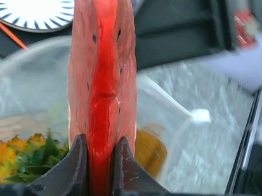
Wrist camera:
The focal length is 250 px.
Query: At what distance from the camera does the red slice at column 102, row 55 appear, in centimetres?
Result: approximately 9.7 centimetres
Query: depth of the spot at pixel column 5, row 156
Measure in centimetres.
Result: approximately 26.2 centimetres
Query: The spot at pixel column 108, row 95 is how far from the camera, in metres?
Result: approximately 0.103 metres
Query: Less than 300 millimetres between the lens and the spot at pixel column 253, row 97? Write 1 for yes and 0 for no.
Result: 0
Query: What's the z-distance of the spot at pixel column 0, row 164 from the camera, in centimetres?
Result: approximately 25.8 centimetres
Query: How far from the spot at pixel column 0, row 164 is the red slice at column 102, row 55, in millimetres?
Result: approximately 226 millimetres
